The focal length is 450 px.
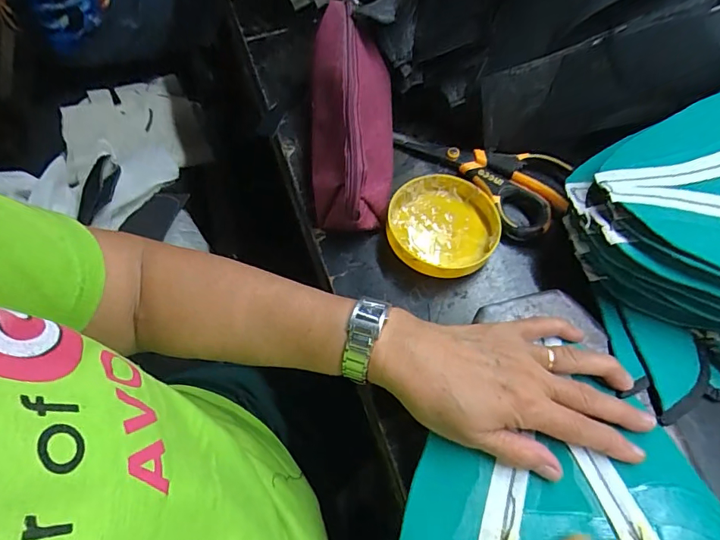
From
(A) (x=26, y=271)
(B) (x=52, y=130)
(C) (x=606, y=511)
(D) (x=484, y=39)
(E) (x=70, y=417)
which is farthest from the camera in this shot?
(B) (x=52, y=130)

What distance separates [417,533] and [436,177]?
28.0cm

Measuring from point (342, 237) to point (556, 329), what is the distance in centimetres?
18.7

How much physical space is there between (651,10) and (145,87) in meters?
0.791

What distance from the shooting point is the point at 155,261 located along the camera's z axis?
32.0cm

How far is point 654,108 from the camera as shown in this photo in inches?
14.96

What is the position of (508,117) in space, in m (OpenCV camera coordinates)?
(0.124, -0.126, 0.396)

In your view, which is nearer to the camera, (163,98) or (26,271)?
(26,271)

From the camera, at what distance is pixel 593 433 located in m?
0.281

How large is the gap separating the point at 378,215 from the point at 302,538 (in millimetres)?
263

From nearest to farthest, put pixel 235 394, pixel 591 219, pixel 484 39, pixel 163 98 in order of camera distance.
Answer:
pixel 591 219, pixel 484 39, pixel 235 394, pixel 163 98

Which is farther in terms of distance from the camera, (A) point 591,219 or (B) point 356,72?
(B) point 356,72

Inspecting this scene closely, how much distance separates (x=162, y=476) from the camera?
0.677 feet

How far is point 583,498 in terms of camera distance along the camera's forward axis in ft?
0.923

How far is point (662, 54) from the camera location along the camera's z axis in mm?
353

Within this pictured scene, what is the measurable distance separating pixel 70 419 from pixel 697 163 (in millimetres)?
411

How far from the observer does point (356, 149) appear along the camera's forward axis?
0.360 metres

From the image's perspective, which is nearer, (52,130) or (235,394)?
(235,394)

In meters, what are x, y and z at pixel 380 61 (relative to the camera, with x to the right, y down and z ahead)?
(0.018, -0.191, 0.433)

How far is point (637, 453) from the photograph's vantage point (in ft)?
0.928

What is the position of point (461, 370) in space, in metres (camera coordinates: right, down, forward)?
(0.063, 0.063, 0.280)

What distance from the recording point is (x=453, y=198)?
40.8cm

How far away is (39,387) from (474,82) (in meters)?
0.377
